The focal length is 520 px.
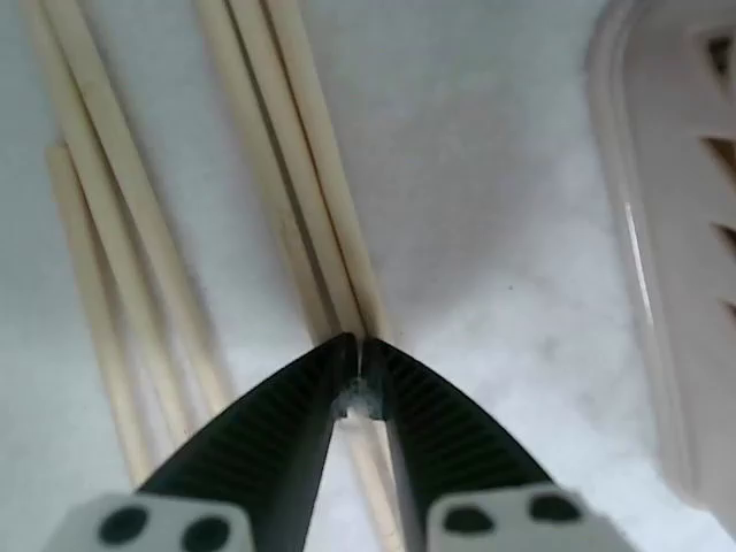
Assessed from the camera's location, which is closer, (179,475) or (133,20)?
(179,475)

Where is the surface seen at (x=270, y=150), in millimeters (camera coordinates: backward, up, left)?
(-139, 31, 24)

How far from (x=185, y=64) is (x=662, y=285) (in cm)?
15.1

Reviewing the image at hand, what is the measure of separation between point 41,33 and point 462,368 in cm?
14.7

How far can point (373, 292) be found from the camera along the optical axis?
0.154 metres

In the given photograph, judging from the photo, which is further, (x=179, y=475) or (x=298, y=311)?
(x=298, y=311)

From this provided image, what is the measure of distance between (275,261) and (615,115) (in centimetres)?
10.5

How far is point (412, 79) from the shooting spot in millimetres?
140

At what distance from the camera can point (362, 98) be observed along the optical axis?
0.140 m

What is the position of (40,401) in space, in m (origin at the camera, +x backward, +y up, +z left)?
(-0.155, -0.040, 0.095)

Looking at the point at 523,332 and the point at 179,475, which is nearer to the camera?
the point at 179,475

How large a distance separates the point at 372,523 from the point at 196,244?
4.47 inches

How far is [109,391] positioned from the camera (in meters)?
0.154

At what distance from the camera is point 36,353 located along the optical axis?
0.494ft

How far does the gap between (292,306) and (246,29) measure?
0.249ft

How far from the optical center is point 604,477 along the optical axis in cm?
19.0

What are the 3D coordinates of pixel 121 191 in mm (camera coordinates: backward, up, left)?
(-139, 20, 64)

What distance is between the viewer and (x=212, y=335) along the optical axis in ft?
0.513

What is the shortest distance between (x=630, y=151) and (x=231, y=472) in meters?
0.135

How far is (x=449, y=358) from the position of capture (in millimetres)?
167

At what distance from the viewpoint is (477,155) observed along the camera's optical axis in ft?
0.485
